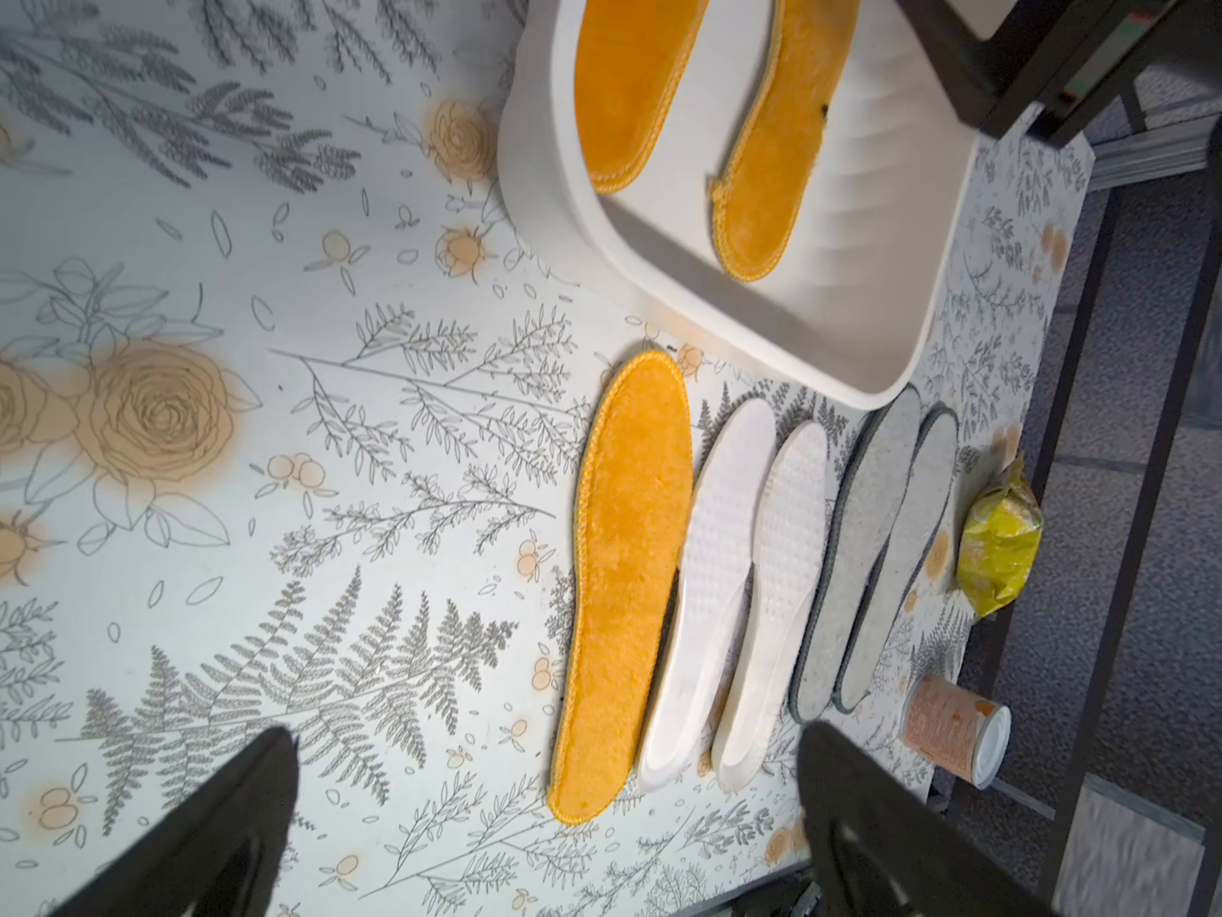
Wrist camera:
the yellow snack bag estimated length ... 0.157 metres
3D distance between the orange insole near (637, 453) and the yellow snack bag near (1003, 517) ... 0.427 metres
